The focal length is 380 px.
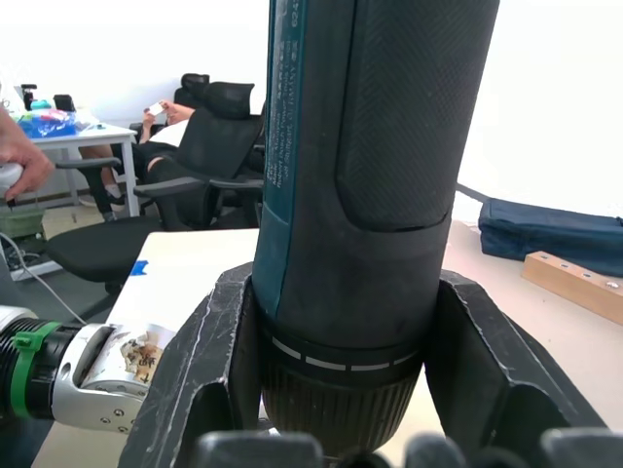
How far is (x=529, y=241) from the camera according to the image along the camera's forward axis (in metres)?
0.558

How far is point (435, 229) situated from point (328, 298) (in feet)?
0.072

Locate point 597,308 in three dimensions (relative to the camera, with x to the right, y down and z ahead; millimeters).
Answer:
(332, 90, 438)

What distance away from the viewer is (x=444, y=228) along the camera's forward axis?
6.8 centimetres

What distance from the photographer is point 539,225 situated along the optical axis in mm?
556

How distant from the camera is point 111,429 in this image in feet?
0.709

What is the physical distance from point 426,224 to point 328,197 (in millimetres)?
18

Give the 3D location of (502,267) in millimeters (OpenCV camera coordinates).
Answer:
(275, 52, 546)

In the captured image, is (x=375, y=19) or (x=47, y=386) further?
(x=47, y=386)

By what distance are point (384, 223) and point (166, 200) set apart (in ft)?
4.317

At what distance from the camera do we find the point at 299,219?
0.206ft

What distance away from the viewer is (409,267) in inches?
2.58

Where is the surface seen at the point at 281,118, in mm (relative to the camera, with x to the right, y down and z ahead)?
(-5, -18, 62)

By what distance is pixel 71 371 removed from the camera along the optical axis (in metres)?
0.206

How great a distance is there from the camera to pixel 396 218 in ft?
0.201

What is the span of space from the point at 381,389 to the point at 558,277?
19.81 inches

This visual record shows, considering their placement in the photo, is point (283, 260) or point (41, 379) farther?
point (41, 379)

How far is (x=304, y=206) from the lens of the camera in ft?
0.203

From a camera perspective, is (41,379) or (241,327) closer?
(241,327)

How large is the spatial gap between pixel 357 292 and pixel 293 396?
29mm

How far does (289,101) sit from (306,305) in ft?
0.112
